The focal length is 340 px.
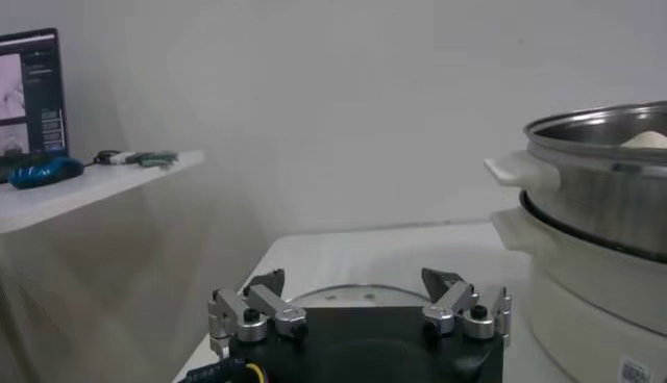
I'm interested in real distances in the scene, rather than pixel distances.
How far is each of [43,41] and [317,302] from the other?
707 millimetres

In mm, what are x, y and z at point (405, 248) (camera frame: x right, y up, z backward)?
(122, -95, -606)

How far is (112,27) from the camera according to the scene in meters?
0.678

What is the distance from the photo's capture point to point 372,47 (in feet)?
2.022

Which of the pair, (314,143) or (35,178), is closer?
(35,178)

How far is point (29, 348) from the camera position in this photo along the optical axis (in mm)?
972

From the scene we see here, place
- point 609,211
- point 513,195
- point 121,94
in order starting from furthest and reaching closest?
point 121,94 > point 513,195 > point 609,211

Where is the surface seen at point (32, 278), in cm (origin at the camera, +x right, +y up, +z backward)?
(-80.3, -22.1, -89.5)

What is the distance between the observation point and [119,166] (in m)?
0.546

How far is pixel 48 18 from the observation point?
0.692m

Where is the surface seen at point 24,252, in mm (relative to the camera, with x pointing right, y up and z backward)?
(-806, -149, -875)

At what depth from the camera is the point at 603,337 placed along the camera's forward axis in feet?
0.851

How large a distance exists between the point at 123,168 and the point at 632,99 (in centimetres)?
84.4

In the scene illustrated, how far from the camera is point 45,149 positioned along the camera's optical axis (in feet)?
2.064

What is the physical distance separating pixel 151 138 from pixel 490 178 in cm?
70.3

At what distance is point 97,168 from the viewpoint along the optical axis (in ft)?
1.835

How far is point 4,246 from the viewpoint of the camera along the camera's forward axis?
877 millimetres

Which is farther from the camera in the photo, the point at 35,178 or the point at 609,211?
the point at 35,178

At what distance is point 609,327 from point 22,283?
4.064 feet

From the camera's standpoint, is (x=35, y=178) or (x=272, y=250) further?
(x=272, y=250)

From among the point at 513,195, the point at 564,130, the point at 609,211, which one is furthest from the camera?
the point at 513,195

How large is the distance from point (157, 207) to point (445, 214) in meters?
0.634

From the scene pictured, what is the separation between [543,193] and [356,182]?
1.405 ft
